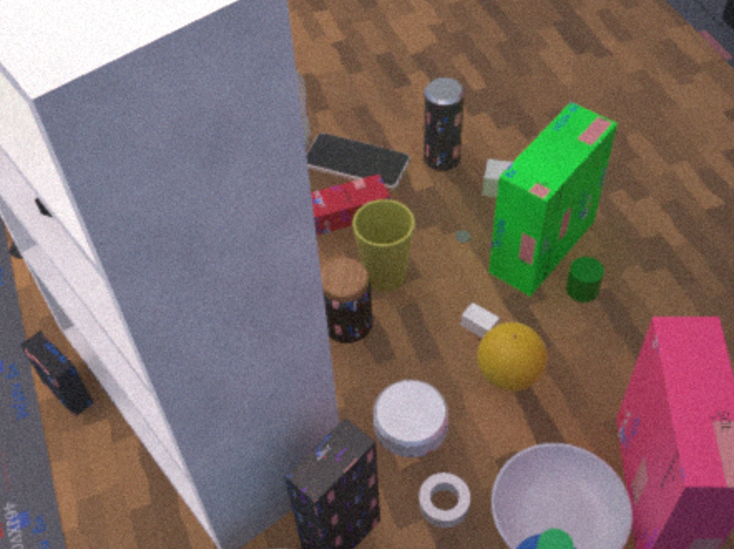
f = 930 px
**Question:** Measure how much further back the cylinder @ (585, 279) is relative to the spot at (271, 513). Answer in metres. Just the number.
**Answer:** 0.153

**Question:** Tell me if the spot at (582, 400) is nearer to the camera than 1.9 metres. Reply YES or NO.
**Answer:** YES

**Question:** does the box @ (336, 493) sit closer to the lens than the cup @ (384, 229) does
Reply YES or NO.
**Answer:** YES

**Question:** From the camera, how far is the spot at (337, 289), in metres? Just the number.
**Answer:** 1.072

**Question:** Camera distance of the spot at (218, 516), in metres? Just the number.
**Answer:** 0.913

